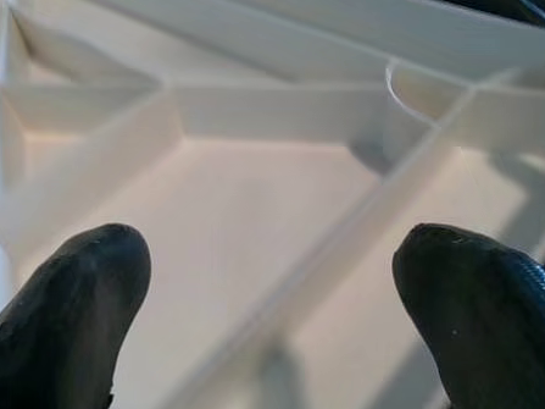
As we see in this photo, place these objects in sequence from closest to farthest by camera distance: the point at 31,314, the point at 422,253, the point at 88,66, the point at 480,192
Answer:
1. the point at 31,314
2. the point at 422,253
3. the point at 480,192
4. the point at 88,66

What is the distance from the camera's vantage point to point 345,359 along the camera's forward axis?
139 mm

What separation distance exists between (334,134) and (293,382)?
0.334ft

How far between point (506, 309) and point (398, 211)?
0.102 metres

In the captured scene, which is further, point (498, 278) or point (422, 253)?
point (422, 253)

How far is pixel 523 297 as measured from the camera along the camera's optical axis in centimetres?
6.9

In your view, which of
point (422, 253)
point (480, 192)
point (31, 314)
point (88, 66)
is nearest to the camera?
point (31, 314)

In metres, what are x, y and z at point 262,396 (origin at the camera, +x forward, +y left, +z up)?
(0.135, 0.003, -0.052)

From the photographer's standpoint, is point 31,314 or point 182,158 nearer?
point 31,314

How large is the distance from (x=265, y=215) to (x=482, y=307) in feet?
0.362

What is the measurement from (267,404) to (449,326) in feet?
0.217

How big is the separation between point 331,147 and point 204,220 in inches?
2.32

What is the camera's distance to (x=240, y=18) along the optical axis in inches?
9.82

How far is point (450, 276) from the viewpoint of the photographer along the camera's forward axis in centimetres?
8.5

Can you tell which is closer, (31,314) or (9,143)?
(31,314)

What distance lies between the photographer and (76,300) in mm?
67

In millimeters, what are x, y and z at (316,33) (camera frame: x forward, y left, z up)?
(226, -20, 77)

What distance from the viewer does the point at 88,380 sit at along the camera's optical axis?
69 mm

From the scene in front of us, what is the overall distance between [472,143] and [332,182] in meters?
0.055

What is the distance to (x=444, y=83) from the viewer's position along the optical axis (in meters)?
0.196

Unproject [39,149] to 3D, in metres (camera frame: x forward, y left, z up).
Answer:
(0.216, 0.104, 0.025)

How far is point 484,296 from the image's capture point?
75 millimetres

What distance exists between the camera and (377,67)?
0.703 feet
